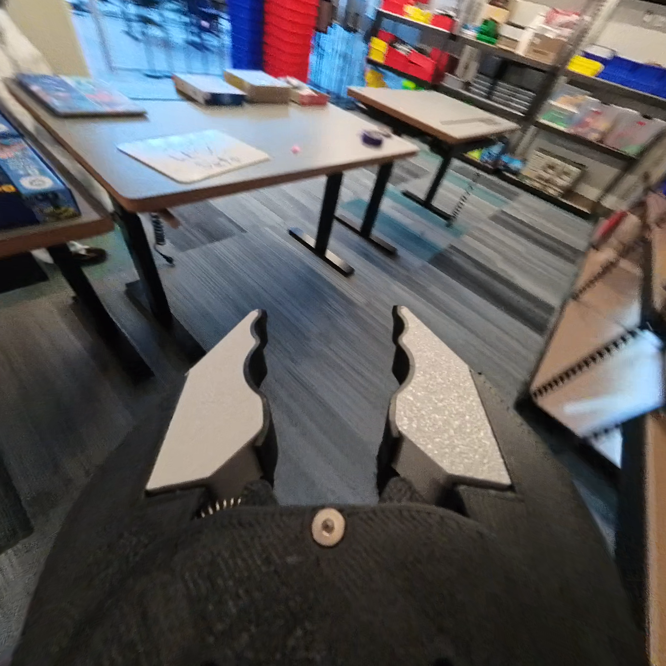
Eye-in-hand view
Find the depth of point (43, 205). 51 cm
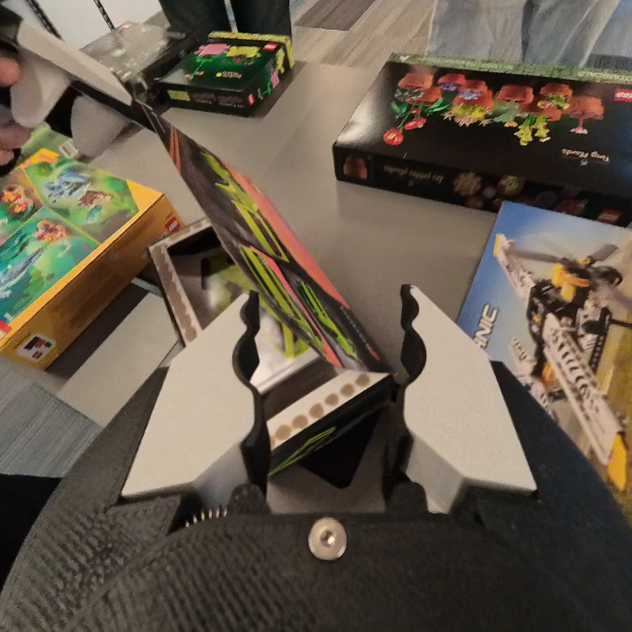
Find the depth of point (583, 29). 62 cm
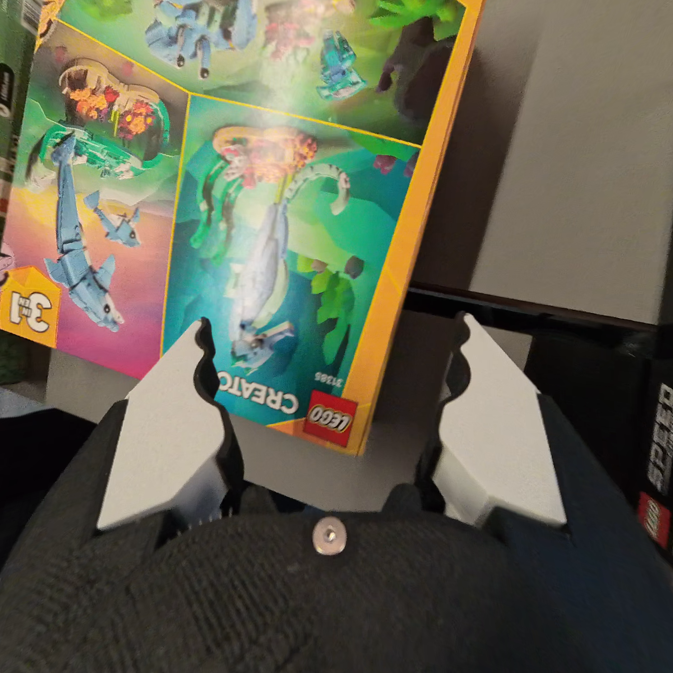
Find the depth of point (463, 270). 19 cm
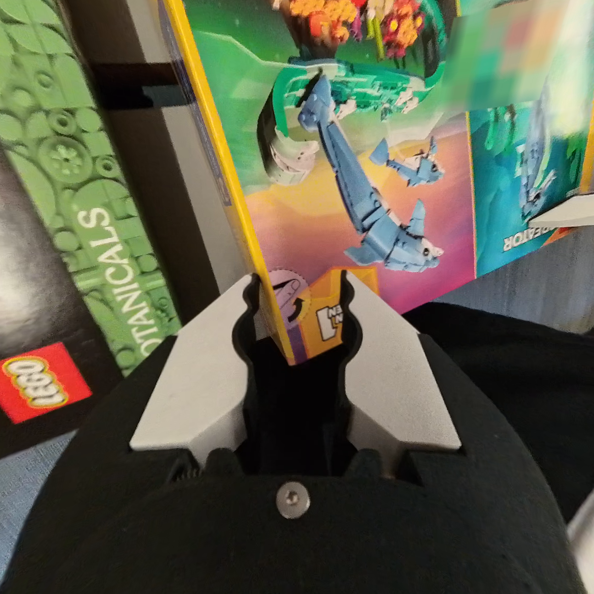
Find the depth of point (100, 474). 6 cm
